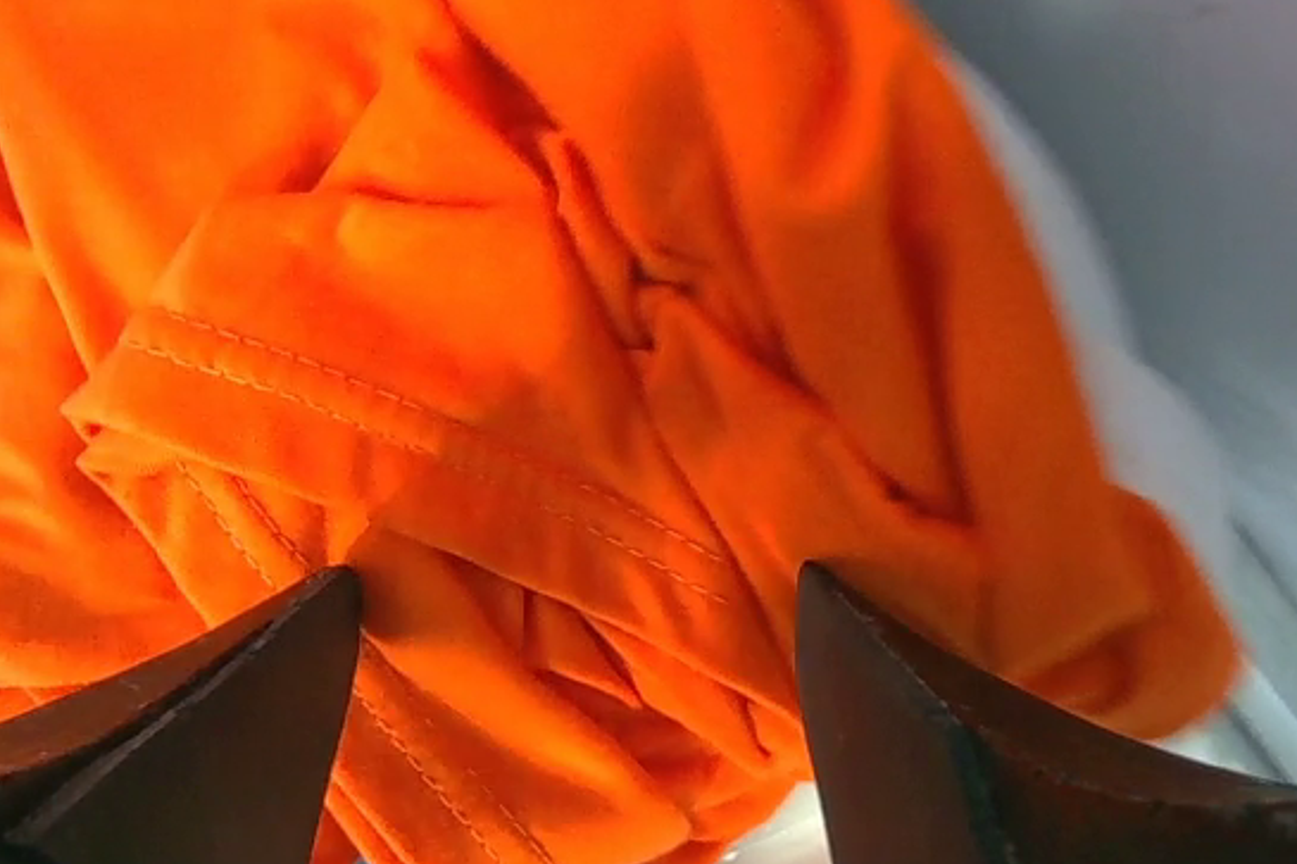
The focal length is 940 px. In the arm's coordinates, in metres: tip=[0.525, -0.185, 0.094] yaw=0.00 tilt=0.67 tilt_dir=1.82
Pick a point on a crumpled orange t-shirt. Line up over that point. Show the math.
Crumpled orange t-shirt: pixel (536, 315)
Where the gripper would land: (571, 592)
Gap right in the image ≈ -0.004 m
Gap up in the image ≈ 0.044 m
Image right, in the arm's axes = (cos(yaw), sin(yaw)) = (cos(0.00), sin(0.00)) = (1.000, 0.000)
Image up, in the arm's axes = (-sin(yaw), cos(yaw)) = (0.000, 1.000)
Move = gap right · image right + gap up · image up = -0.004 · (1.000, 0.000) + 0.044 · (0.000, 1.000) = (-0.004, 0.044) m
Target = tip + move = (0.525, -0.185) + (-0.004, 0.044) = (0.521, -0.141) m
Distance to move = √((-0.004)² + 0.044²) = 0.044 m
Lined up already (within 0.02 m)? 0.044 ≥ 0.02, so no
